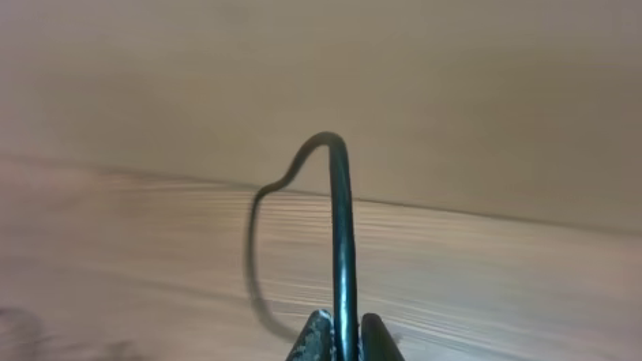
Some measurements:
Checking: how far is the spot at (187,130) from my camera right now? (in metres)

0.604

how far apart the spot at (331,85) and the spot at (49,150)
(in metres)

0.568

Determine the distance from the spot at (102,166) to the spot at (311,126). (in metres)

0.431

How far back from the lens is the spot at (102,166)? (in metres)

0.766

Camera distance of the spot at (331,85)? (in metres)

0.457

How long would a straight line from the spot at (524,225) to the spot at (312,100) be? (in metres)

0.311

